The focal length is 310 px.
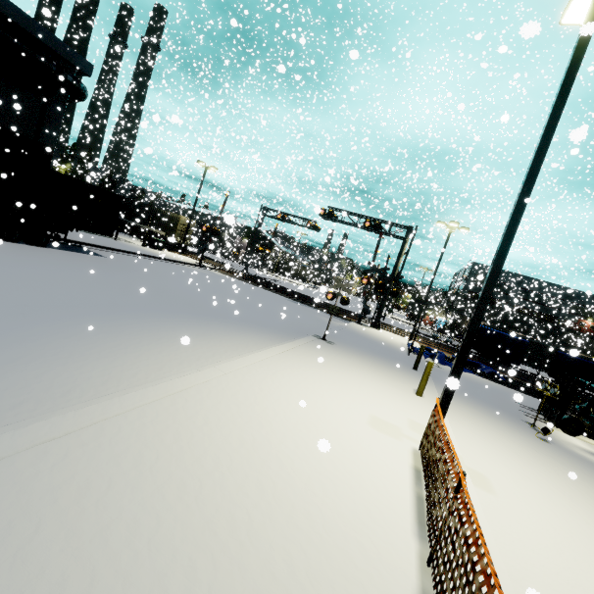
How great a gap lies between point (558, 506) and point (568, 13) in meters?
10.2

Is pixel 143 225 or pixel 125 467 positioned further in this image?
pixel 143 225

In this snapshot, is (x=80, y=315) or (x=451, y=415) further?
(x=451, y=415)

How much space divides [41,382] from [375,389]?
25.6 ft

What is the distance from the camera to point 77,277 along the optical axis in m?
11.4

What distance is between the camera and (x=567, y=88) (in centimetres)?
582

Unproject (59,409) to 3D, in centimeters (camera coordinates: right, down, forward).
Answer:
(-327, 154, 431)

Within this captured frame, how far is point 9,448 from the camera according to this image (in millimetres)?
3073

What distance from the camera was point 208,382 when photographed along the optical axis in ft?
19.8

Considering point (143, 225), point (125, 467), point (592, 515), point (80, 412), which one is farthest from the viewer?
point (143, 225)

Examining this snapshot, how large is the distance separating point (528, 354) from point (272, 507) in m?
35.5

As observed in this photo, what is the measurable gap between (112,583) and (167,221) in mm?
36976

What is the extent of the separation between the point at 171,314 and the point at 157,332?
2373 mm

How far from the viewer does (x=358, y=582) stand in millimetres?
2994

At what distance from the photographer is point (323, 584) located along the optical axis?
2.86 metres

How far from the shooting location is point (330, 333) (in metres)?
16.3

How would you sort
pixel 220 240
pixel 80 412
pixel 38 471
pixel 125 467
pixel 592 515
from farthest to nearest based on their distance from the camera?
1. pixel 220 240
2. pixel 592 515
3. pixel 80 412
4. pixel 125 467
5. pixel 38 471

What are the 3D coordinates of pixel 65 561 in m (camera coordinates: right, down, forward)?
(-1.71, 1.95, 2.34)

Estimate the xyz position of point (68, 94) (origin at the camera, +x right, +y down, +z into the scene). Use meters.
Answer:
(-14.31, -12.68, 19.22)

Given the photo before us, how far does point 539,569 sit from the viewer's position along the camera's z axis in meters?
4.29

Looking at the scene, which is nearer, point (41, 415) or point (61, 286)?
point (41, 415)

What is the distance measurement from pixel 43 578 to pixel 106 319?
706 centimetres

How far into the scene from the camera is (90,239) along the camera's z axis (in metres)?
21.2
